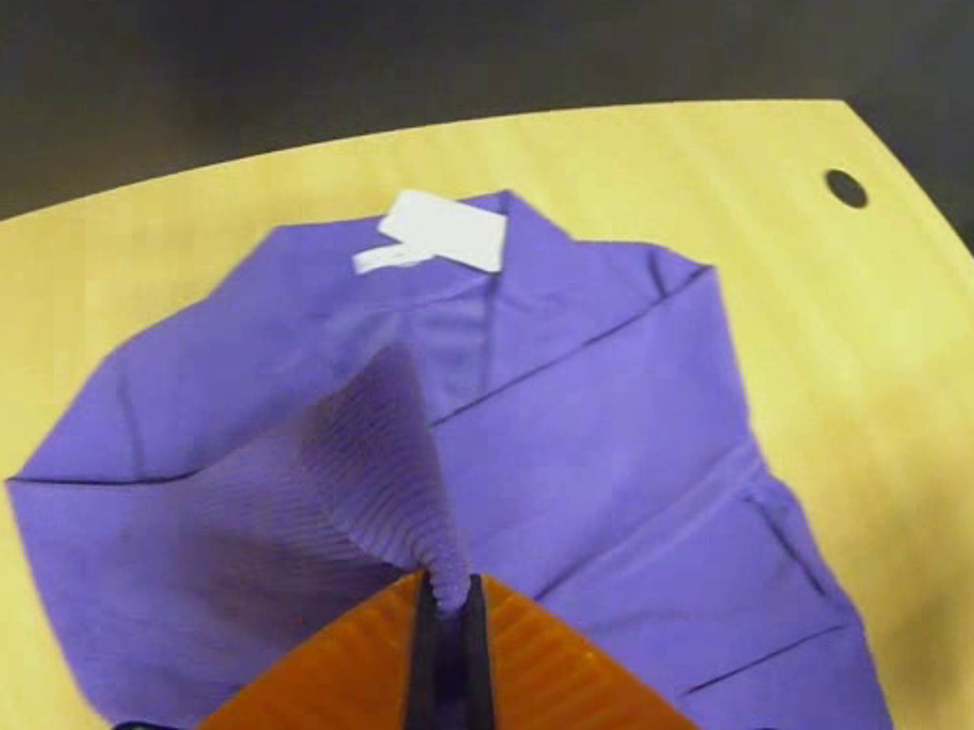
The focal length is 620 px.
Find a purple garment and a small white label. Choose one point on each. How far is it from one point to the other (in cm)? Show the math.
Purple garment: at (452, 421), depth: about 38.8 cm
Small white label: at (461, 233), depth: about 46.4 cm
Gap across the image: about 15.0 cm
Depth gap = 46.4 - 38.8 = 7.6 cm
Straight-line distance = sqrt(gap across the image^2 + depth gap^2) = sqrt(15.0^2 + 7.6^2) = 16.8 cm
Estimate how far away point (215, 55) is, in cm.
34.7
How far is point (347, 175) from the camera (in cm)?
49.8
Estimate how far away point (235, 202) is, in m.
0.479
